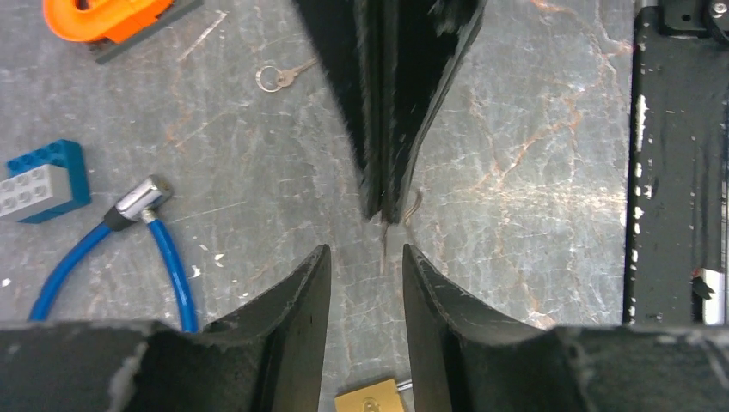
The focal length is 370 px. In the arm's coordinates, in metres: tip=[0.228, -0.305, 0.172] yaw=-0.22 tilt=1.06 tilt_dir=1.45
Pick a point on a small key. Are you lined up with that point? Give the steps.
Small key: at (287, 75)
Where the gripper would land if lowered straight down: (404, 262)
Gap right in the image ≈ -0.103 m
Gap up in the image ≈ 0.174 m
Image right, in the arm's axes = (cos(yaw), sin(yaw)) = (cos(-0.22), sin(-0.22)) = (0.976, -0.218)
Image up, in the arm's axes = (-sin(yaw), cos(yaw)) = (0.218, 0.976)
Move = gap right · image right + gap up · image up = -0.103 · (0.976, -0.218) + 0.174 · (0.218, 0.976) = (-0.063, 0.192) m
Goal = tip + move = (0.228, -0.305) + (-0.063, 0.192) = (0.165, -0.113) m
Distance to move = √((-0.063)² + 0.192²) = 0.202 m
Lined up (within 0.02 m)? 0.202 ≥ 0.02, so no
